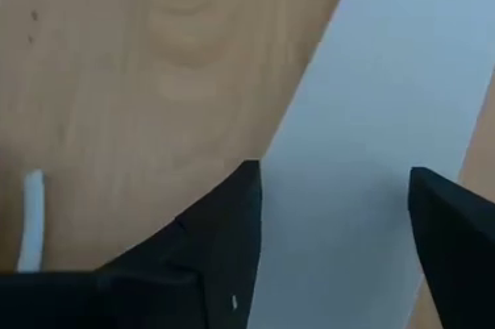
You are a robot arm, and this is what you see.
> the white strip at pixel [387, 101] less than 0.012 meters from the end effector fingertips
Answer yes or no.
No.
